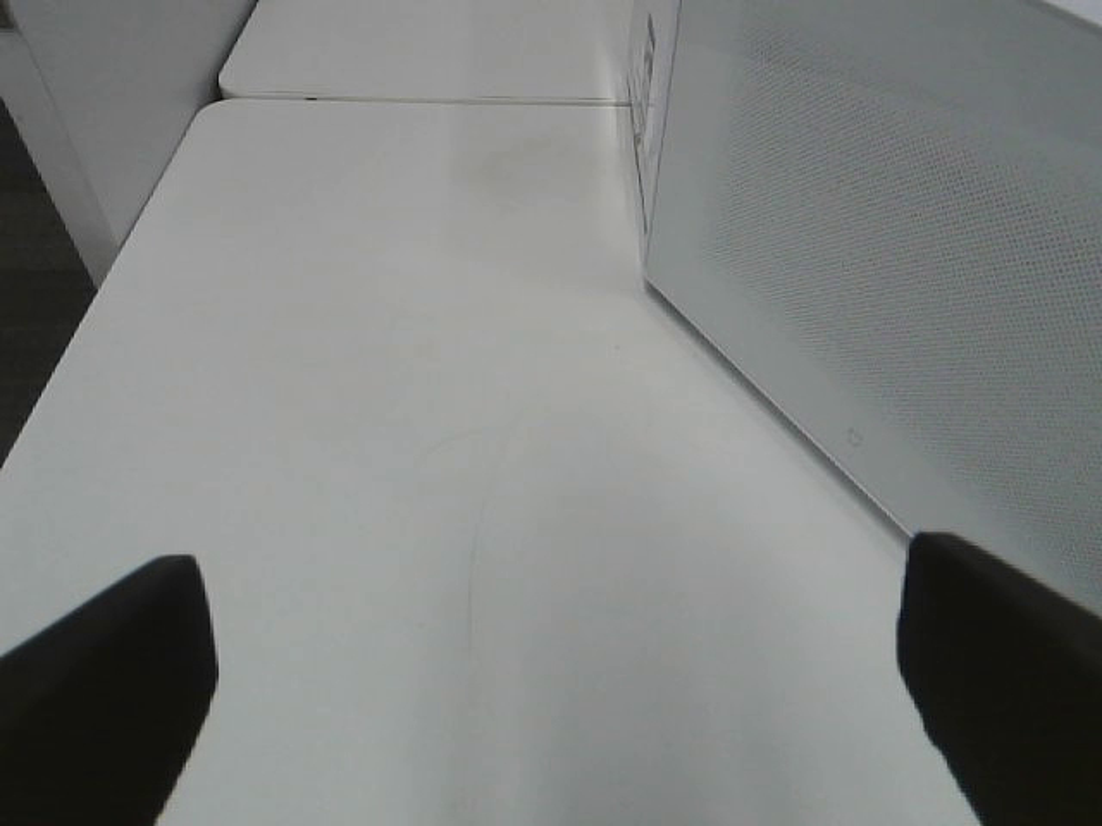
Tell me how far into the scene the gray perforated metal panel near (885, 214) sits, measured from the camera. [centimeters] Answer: 35.8cm
